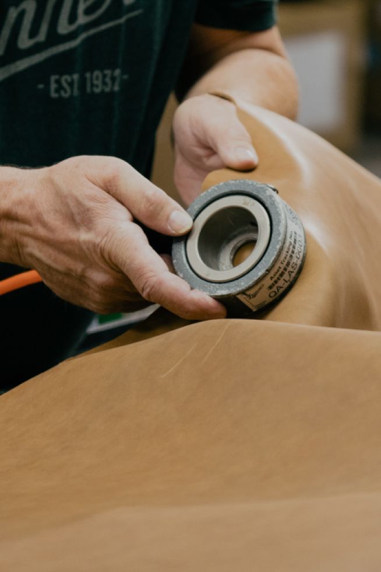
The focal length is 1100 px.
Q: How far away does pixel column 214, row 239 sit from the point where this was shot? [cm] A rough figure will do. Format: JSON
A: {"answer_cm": 72}
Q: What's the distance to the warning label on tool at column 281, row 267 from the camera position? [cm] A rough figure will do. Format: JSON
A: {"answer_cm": 68}
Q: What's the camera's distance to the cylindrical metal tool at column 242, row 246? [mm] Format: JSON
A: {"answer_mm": 722}
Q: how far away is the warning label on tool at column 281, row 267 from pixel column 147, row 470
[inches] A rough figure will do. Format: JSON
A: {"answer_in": 6}
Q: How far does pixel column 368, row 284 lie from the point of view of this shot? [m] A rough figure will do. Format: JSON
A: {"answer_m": 0.74}
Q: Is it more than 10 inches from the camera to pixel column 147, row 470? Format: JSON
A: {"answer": true}
